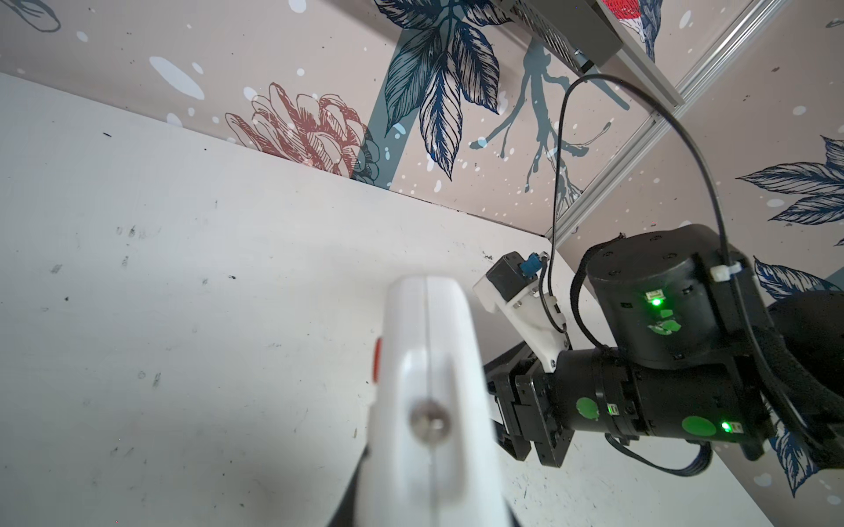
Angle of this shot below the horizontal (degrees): 34°
